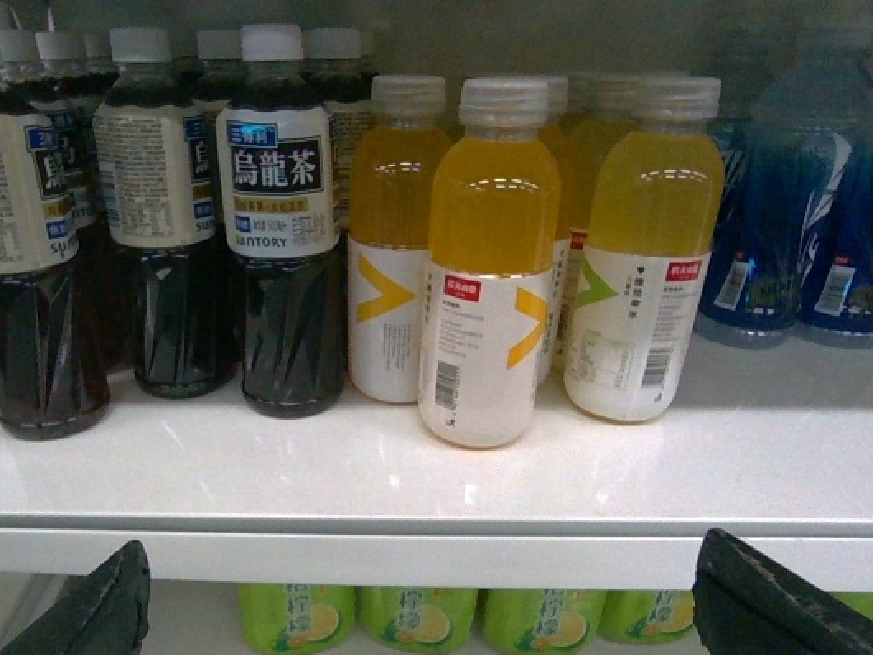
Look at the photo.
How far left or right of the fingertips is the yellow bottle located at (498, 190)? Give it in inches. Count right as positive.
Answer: 2.1
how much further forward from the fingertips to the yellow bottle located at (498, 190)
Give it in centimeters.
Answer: 24.5
